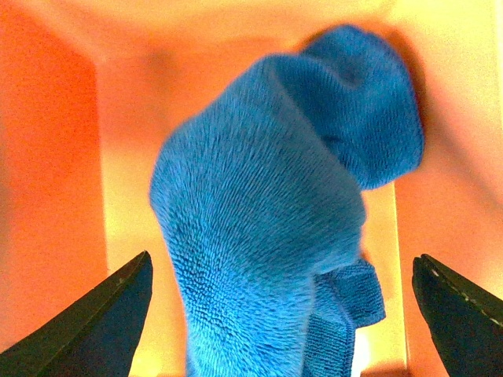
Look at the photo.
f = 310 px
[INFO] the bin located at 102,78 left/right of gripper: left
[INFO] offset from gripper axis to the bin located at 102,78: 12 cm to the left, 3 cm up
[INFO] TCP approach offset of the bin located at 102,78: 17 cm
